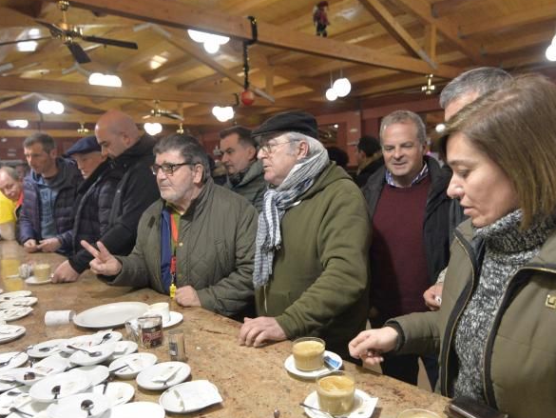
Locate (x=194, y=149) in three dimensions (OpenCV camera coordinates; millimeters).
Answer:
(-482, -339, 2478)

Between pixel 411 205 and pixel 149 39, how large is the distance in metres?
7.82

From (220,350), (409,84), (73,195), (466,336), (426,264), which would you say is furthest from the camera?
(409,84)

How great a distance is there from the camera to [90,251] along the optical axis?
8.11 ft

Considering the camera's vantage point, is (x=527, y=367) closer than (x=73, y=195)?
Yes

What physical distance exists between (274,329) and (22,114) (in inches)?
522

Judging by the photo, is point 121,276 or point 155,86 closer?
point 121,276

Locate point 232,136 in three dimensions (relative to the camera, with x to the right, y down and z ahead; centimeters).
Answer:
(-38, -61, 362)

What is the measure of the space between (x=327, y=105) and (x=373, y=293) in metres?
10.3

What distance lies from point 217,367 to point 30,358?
0.75m

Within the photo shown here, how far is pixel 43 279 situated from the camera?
9.12 ft

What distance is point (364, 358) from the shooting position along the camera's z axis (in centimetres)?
141

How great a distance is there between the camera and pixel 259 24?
230 inches

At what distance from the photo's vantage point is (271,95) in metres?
9.71

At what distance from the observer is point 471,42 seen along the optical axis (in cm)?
766

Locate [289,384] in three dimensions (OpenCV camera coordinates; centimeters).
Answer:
(4, 58, 135)

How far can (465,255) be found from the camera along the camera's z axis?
129 centimetres

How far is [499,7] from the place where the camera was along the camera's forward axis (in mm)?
6527

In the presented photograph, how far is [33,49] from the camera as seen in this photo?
878 centimetres

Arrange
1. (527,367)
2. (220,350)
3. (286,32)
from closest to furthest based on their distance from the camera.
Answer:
(527,367)
(220,350)
(286,32)

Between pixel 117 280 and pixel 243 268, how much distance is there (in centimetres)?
79

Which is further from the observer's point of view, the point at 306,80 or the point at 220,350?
the point at 306,80

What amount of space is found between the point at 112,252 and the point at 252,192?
1140 millimetres
